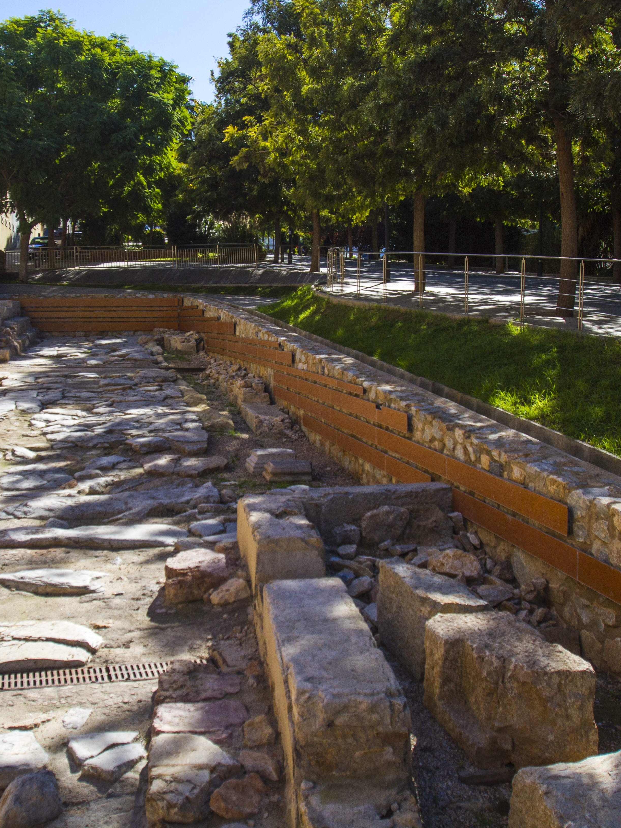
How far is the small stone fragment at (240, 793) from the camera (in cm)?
315.2
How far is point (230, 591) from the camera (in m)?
5.113
